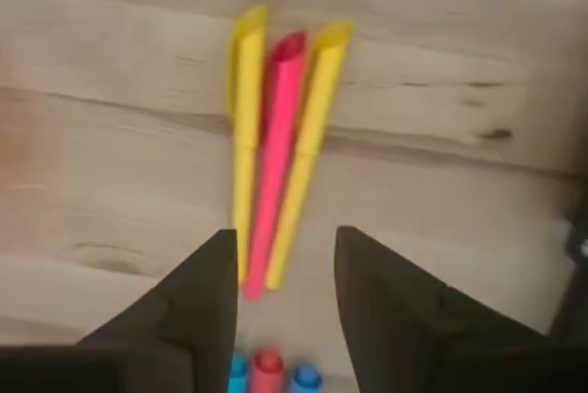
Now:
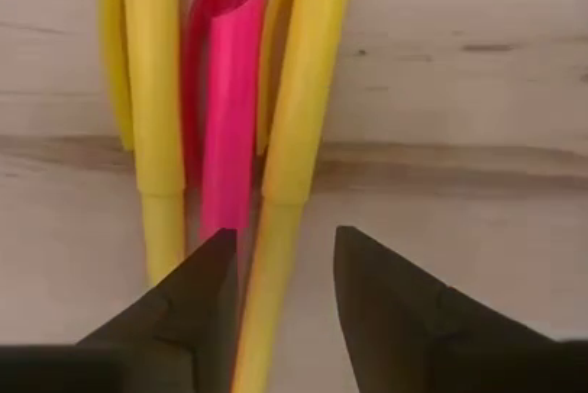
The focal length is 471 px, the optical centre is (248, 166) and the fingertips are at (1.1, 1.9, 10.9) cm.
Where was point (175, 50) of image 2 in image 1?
[260, 77]
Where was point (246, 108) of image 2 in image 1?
[291, 106]
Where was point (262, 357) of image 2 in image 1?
[287, 244]
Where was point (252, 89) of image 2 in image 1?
[294, 98]
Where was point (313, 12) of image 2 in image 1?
[327, 64]
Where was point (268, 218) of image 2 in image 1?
[297, 162]
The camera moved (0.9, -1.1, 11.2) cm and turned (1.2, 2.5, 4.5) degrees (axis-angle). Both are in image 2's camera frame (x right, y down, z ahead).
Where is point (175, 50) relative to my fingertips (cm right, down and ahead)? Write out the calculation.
In image 1: (260, 77)
Lens distortion: small
With the camera's turn undone = (260, 77) rotated by (-1.2, -2.5, -4.5) degrees = (233, 87)
Disparity in x = 233 − 175 = 58 px
Pixels from centre = 233 − 248 = -15 px
Depth = (focal length × move right − pixels from centre × move ahead) ÷ disparity = (471 × 0.9 − (-15) × 11.2) ÷ 58 = (423.9 − (-168)) ÷ 58 = 591.9 ÷ 58 = 10.2 cm
Right of the camera = (x − centre x) × depth ÷ focal length = (175 − 248) × 10.2 ÷ 471 = -1.6 cm
Down from the camera = (y − centre y) × depth ÷ focal length = (50 − 166) × 10.2 ÷ 471 = -2.5 cm
From the fingertips = (right, down, depth) − fingertips = (-1.6, -2.5, 10.2) − (1.1, 1.9, 10.9) = (-2.7, -4.4, -0.7) cm
Would closing now pinch that exact spot? no
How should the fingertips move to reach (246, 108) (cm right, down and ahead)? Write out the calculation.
In image 1: (291, 106)
Lens distortion: small
With the camera's turn undone = (291, 106) rotated by (-1.2, -2.5, -4.5) degrees = (266, 114)
Disparity in x = 266 − 246 = 20 px
Pixels from centre = 266 − 248 = 18 px
Depth = (focal length × move right − pixels from centre × move ahead) ÷ disparity = (471 × 0.9 − 18 × 11.2) ÷ 20 = (423.9 − 201.6) ÷ 20 = 222.3 ÷ 20 = 11.1 cm
Right of the camera = (x − centre x) × depth ÷ focal length = (246 − 248) × 11.1 ÷ 471 = 0.0 cm
Down from the camera = (y − centre y) × depth ÷ focal length = (108 − 166) × 11.1 ÷ 471 = -1.4 cm
From the fingertips = (right, down, depth) − fingertips = (0.0, -1.4, 11.1) − (1.1, 1.9, 10.9) = (-1.1, -3.3, 0.2) cm
Would closing now pinch that exact spot? no
